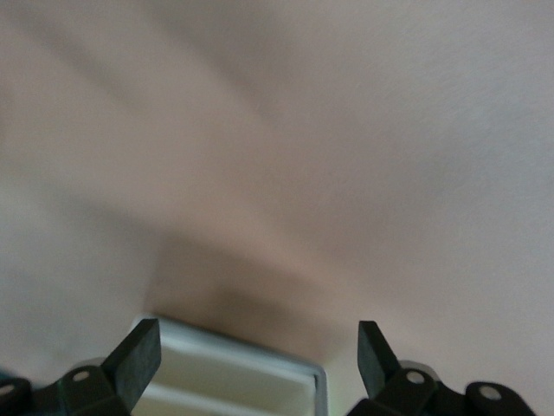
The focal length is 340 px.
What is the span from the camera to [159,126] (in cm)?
27.3

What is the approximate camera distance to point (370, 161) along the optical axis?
0.274 metres

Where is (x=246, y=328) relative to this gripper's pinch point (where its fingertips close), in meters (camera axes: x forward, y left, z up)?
(0.291, 0.035, -0.097)

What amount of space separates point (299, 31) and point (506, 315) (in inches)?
14.92

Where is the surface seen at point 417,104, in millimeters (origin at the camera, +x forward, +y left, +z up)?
(240, -99, 77)

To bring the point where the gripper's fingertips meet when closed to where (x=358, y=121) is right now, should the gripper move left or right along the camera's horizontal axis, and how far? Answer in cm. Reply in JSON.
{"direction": "right", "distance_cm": 7.0}

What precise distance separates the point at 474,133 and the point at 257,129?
0.165m

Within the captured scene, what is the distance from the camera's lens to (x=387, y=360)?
0.382 ft

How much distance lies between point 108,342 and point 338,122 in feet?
1.625

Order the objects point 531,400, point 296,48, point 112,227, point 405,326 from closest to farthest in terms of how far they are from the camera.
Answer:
point 296,48
point 112,227
point 405,326
point 531,400

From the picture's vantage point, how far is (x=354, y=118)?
9.93 inches

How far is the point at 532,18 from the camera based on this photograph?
0.659 ft

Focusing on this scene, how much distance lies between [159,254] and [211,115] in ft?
0.607

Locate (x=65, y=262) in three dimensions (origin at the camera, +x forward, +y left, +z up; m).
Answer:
(0.402, 0.259, -0.061)

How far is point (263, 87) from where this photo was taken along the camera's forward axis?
0.244 m

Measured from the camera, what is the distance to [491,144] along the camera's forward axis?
25.3cm

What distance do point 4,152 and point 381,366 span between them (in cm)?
36.2

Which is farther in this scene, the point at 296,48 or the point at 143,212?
the point at 143,212

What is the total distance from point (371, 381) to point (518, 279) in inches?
11.73

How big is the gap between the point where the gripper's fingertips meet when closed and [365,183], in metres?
0.172

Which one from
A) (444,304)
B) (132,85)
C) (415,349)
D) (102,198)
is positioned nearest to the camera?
(132,85)

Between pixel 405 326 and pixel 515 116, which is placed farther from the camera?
pixel 405 326

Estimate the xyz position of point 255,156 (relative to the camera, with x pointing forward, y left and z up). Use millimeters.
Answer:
(282, 20, 46)

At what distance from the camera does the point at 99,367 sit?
0.109 meters

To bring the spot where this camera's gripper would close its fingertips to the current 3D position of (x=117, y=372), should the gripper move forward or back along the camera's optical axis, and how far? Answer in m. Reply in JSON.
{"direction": "back", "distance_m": 0.051}

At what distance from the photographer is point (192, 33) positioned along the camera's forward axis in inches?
8.89

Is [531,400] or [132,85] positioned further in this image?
[531,400]
